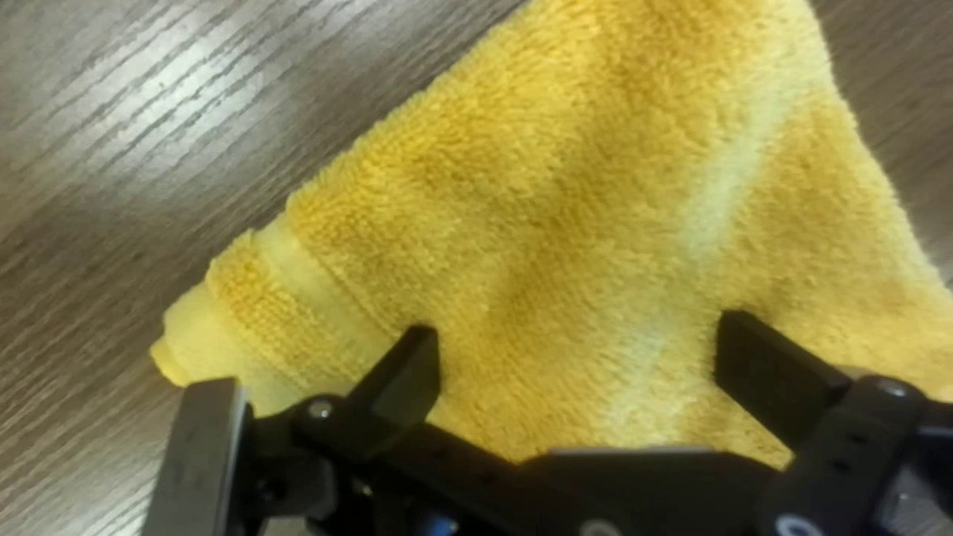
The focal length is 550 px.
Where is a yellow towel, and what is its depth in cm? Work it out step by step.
Pixel: (623, 183)
Edges: (260, 231), (910, 231)
Size in the image = 910 - 260 = 650 px
True size ≈ 16.5 cm
Depth = focal length · true size / size in the image = 550 · 16.5 / 650 = 14.0 cm
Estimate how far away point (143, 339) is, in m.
0.15
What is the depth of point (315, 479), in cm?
9.8
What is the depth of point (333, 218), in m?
0.13
